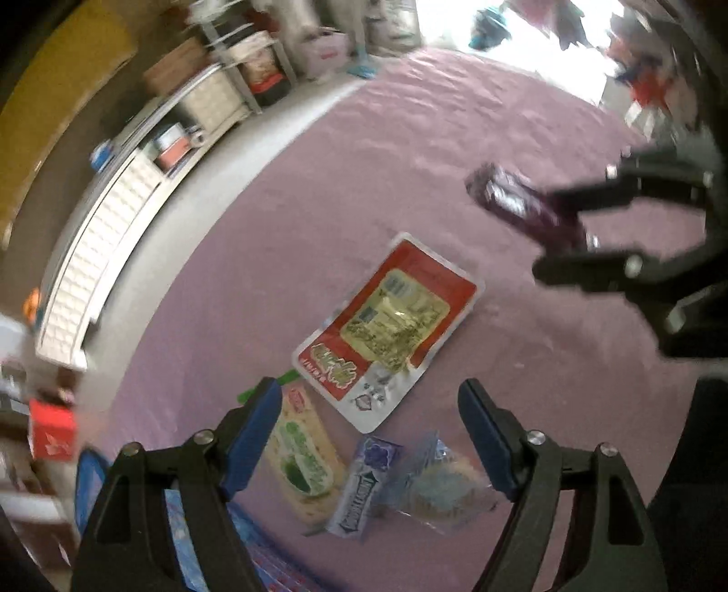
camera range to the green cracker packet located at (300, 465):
17.7 cm
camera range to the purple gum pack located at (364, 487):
15.3 cm
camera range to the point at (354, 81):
106.0 cm
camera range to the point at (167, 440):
21.6 cm
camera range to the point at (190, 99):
81.1 cm
